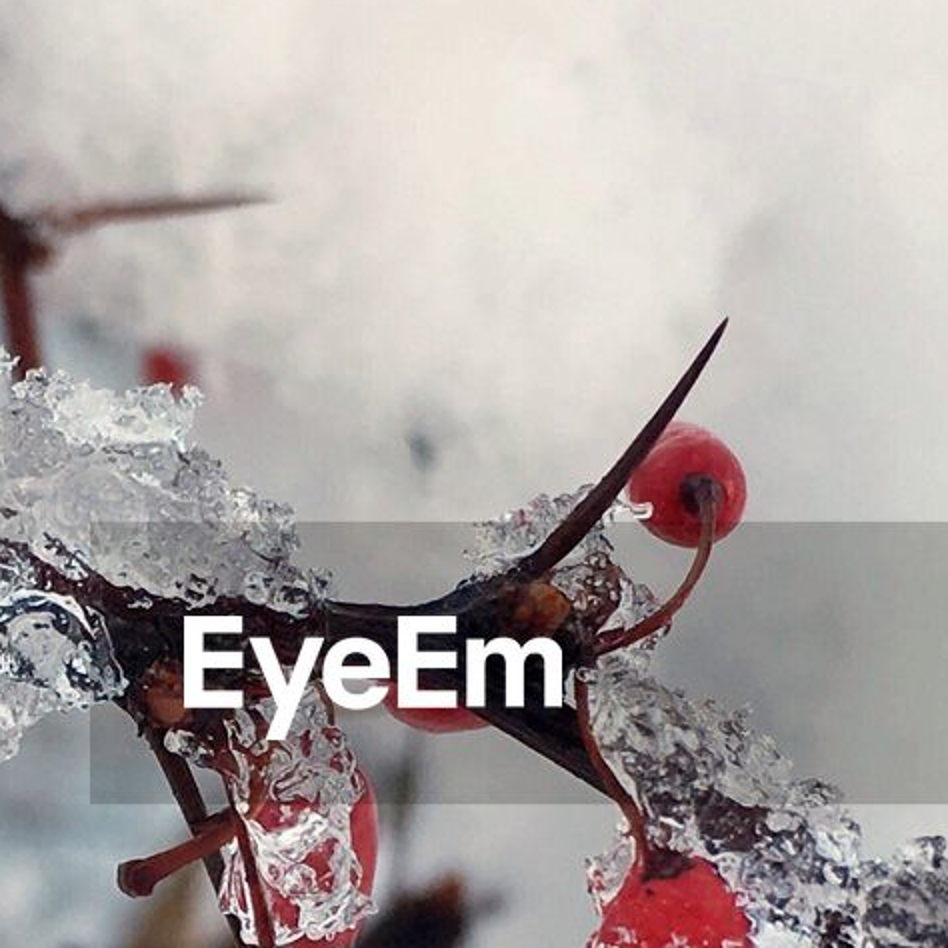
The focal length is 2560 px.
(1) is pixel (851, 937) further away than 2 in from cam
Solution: Yes
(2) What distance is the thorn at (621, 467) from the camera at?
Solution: 7.8 cm
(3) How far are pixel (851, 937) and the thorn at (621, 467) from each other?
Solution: 1.9 cm
